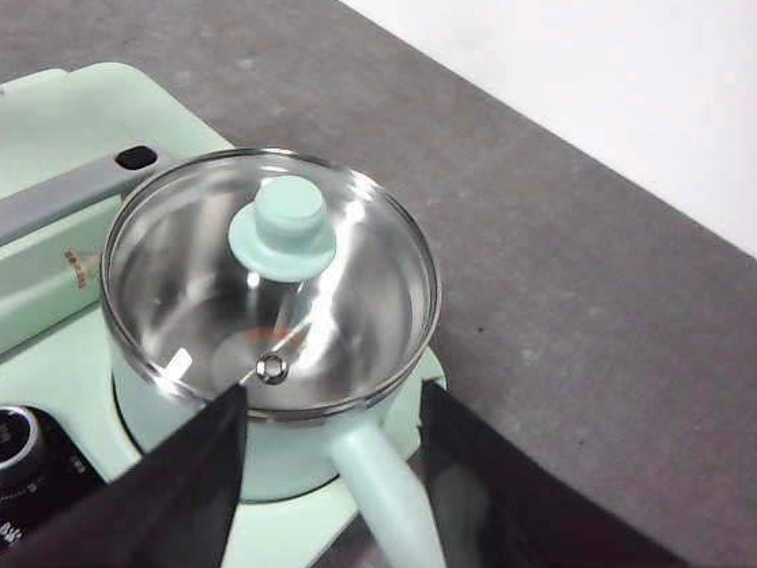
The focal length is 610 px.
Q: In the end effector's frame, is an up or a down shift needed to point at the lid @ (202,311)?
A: For pointing at the lid @ (202,311), the required vertical shift in gripper coordinates is down.
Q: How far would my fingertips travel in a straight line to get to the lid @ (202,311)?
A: The lid @ (202,311) is located 21.5 cm from the end effector's fingertips.
